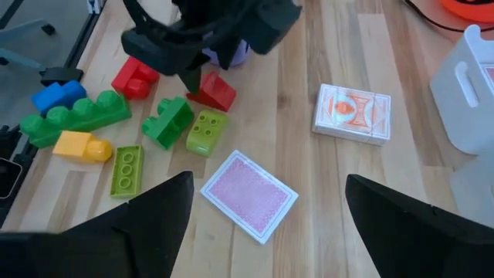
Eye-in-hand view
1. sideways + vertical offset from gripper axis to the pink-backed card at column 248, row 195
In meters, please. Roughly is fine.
0.01 m to the left, 0.10 m down
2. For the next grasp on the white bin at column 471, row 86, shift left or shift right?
right
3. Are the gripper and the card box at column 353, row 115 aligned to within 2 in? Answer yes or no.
no
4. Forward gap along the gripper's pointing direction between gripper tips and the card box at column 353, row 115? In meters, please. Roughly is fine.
0.21 m
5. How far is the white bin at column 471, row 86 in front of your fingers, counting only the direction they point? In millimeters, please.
187 mm
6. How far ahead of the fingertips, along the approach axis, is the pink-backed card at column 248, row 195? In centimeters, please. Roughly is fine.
14 cm
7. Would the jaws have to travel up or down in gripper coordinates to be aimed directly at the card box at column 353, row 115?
down
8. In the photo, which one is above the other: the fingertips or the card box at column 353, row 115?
the card box at column 353, row 115
